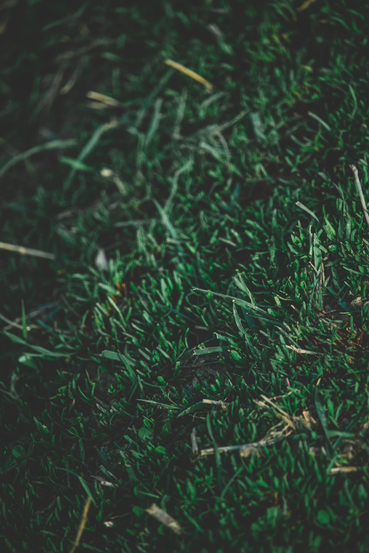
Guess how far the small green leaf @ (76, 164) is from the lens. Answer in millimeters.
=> 494 mm.
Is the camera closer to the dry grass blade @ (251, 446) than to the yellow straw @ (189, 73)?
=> Yep.
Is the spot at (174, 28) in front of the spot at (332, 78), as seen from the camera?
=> Nope.
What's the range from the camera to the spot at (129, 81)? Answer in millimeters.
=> 534 mm.
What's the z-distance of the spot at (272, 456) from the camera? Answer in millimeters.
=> 319 mm.
